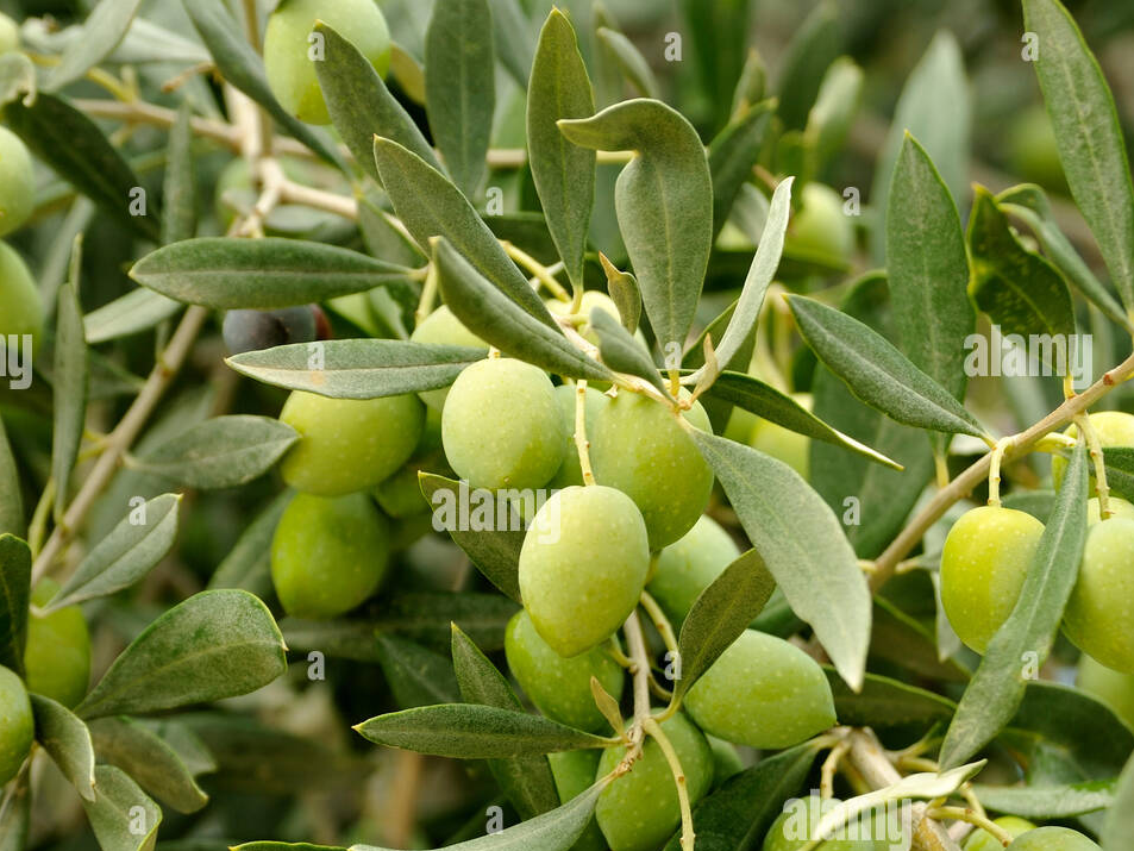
How far back from the lens is the green olive at <583, 567>?
Options: 6.3 cm | 25.6 cm | 12.7 cm
=> 25.6 cm
Looking at the picture, what's the actual width of the green olive at <583, 567> (cm)?
=> 1.8 cm.
